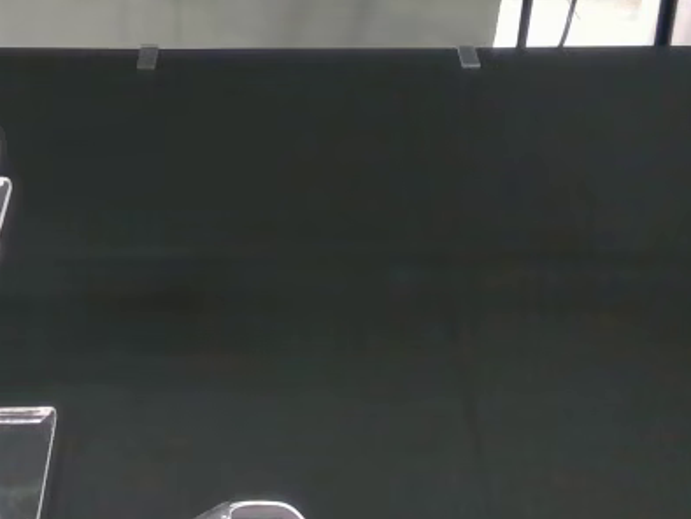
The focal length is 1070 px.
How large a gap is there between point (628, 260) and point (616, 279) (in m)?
0.026

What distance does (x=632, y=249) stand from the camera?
32.80 inches

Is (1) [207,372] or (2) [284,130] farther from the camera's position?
(2) [284,130]

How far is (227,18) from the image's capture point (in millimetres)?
1486

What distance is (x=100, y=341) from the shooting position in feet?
2.352

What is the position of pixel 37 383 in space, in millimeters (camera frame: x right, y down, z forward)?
(-199, 80, 682)

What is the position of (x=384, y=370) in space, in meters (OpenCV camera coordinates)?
(0.026, 0.074, 0.712)

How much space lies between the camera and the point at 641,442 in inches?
26.60

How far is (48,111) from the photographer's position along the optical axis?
0.944 meters

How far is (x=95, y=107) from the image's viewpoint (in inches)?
37.53

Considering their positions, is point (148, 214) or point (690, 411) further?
point (148, 214)

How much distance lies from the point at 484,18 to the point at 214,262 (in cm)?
83.9

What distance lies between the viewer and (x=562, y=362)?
2.395 ft

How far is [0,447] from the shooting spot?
63.8 centimetres

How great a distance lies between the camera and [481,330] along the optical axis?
0.749 meters

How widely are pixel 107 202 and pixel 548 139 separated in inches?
15.13

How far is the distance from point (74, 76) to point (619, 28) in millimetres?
1701

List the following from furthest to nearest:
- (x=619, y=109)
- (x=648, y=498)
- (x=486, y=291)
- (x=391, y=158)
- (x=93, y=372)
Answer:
(x=619, y=109), (x=391, y=158), (x=486, y=291), (x=93, y=372), (x=648, y=498)

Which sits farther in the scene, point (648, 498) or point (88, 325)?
point (88, 325)

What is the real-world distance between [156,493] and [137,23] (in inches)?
39.27

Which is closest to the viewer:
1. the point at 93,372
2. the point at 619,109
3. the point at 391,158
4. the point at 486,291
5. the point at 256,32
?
the point at 93,372

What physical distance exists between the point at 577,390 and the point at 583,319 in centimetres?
7.2

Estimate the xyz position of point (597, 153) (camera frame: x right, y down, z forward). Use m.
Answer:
(0.214, -0.090, 0.938)
